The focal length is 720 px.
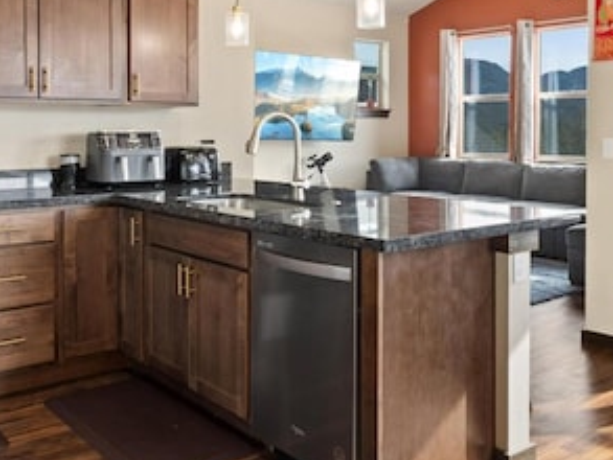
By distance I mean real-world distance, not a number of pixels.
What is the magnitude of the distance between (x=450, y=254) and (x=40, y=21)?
2.36 meters

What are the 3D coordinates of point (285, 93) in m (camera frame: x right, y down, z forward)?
(-0.23, -1.52, 7.77)

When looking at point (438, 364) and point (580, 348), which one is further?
point (580, 348)

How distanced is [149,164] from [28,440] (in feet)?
5.18

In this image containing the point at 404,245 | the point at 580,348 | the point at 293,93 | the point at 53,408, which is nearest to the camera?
the point at 404,245

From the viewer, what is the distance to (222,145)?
4.52 metres

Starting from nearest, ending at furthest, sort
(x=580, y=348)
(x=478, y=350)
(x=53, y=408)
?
(x=478, y=350), (x=53, y=408), (x=580, y=348)

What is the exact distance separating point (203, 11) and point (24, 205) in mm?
1771

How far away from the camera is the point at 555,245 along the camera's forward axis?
6.96m

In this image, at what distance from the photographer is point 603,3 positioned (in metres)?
4.05

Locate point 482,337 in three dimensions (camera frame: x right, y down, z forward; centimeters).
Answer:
(60, 36, 255)

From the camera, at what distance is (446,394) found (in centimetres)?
246

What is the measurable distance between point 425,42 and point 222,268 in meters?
6.64

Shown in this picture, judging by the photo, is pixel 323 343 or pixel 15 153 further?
pixel 15 153

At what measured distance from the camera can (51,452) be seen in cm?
279

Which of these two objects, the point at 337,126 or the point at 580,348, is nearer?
the point at 580,348

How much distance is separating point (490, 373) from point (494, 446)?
0.86ft

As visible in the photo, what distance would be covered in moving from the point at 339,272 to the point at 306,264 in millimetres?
158

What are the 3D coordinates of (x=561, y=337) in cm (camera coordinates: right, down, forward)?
(151, 62, 442)

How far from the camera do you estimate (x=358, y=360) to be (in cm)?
228

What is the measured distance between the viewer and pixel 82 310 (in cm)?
348

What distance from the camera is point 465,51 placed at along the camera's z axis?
8.43 meters

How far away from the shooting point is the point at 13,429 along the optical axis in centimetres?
299
